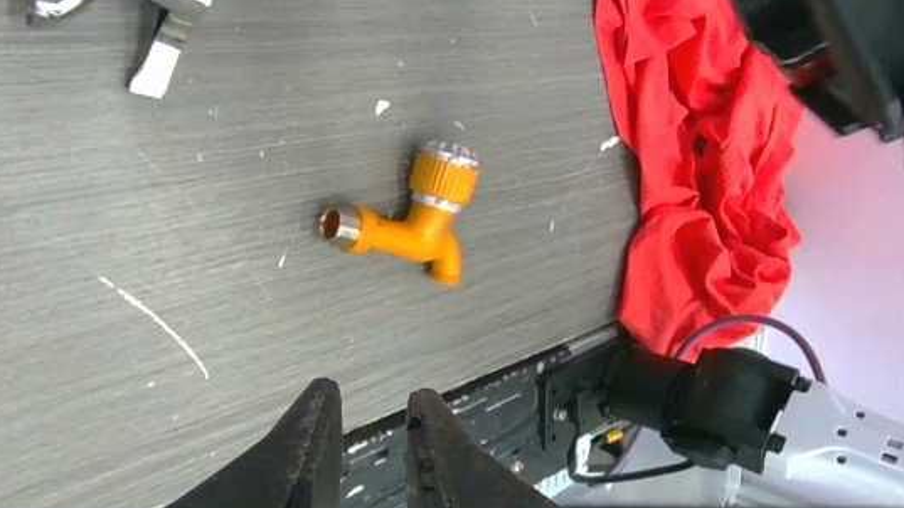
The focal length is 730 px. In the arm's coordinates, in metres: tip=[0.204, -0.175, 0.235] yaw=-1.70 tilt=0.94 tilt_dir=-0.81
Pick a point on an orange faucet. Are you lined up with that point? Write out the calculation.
Orange faucet: at (418, 238)
Spot straight below the gripper: (39, 279)
Offset right in the picture ≈ 0.202 m
Offset up in the picture ≈ 0.008 m
Picture right, in the arm's axes = (cos(yaw), sin(yaw)) = (cos(-1.70), sin(-1.70)) = (-0.129, -0.992)
Picture up, in the arm's axes = (-sin(yaw), cos(yaw)) = (0.992, -0.129)
Move = offset right · picture right + offset up · picture up = 0.202 · (-0.129, -0.992) + 0.008 · (0.992, -0.129) = (-0.018, -0.201) m
New position = tip + move = (0.204, -0.175) + (-0.018, -0.201) = (0.186, -0.376) m
Length of the move = √((-0.018)² + (-0.201)²) = 0.202 m
Lined up (within 0.02 m)? 0.202 ≥ 0.02, so no
